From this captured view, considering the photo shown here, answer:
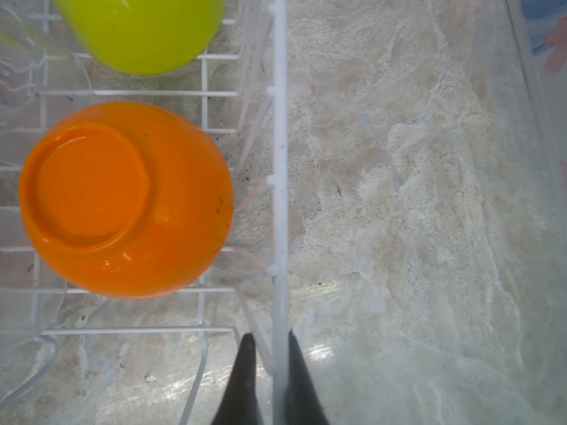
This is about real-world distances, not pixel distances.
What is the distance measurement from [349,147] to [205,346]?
0.195 meters

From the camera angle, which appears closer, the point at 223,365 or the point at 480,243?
the point at 223,365

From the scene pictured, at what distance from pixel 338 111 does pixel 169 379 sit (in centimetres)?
24.9

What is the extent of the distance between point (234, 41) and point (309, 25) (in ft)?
0.222

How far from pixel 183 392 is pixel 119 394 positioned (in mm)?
49

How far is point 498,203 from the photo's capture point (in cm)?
22.3

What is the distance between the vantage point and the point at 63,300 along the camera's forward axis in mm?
176

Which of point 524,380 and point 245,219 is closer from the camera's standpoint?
point 245,219

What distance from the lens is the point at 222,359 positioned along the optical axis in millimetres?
188

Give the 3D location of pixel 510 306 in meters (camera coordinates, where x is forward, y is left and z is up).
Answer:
(0.219, -0.196, -0.077)

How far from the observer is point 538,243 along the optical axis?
0.225 meters

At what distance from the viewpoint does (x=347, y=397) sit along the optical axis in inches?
7.79

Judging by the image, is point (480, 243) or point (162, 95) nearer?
point (162, 95)

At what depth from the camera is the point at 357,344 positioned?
0.201m

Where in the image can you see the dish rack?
[279,147]

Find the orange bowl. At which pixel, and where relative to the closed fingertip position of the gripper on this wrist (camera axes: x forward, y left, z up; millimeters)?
[124, 198], offset (4, 61, 56)

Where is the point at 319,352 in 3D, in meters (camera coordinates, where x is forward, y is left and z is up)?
(0.197, -0.029, -0.108)

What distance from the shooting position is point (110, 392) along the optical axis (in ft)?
0.580

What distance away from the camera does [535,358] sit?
219 millimetres
